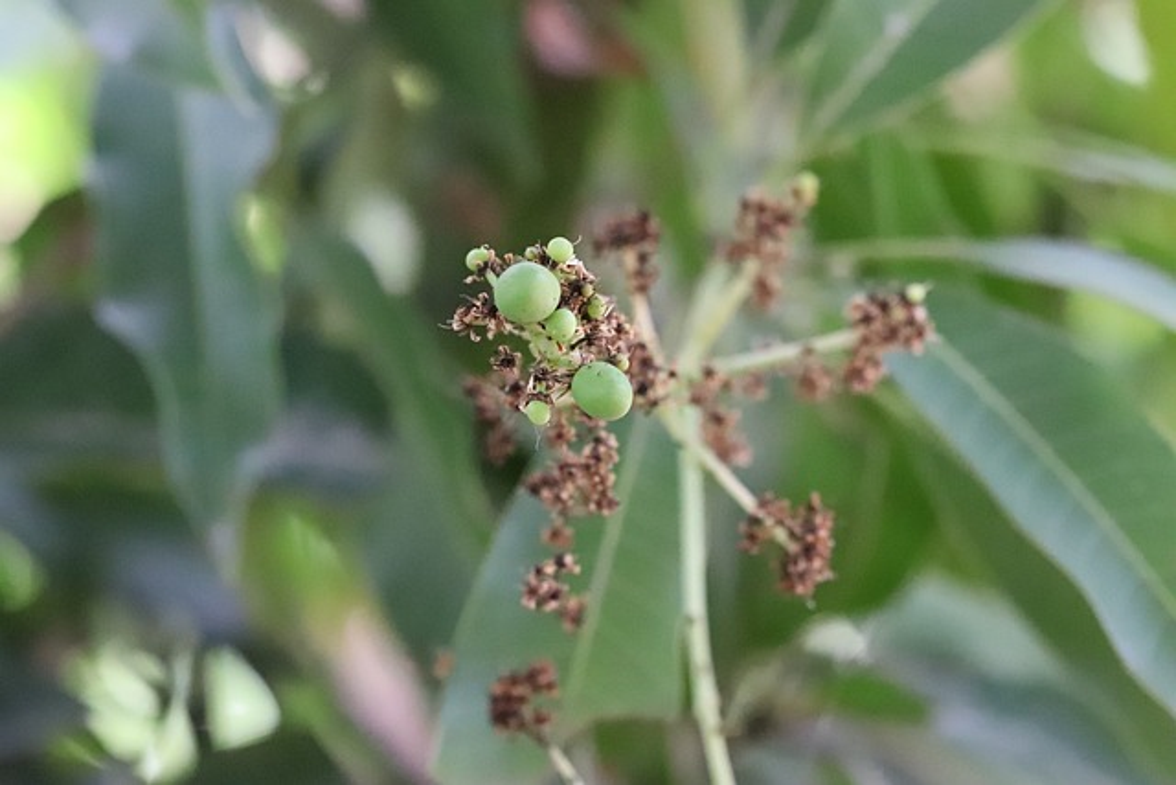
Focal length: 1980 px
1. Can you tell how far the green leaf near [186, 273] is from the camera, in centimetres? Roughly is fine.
I'd say 44cm.
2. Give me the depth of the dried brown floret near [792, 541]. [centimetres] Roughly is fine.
The depth is 35cm.
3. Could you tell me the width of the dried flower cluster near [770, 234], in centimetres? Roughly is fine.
I'd estimate 1cm.
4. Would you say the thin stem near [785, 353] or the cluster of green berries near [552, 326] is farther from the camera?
Farther: the thin stem
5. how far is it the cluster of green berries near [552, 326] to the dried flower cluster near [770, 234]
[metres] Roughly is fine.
They're about 0.15m apart.
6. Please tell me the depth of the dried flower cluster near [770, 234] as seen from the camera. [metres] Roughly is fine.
I'd say 0.39m.
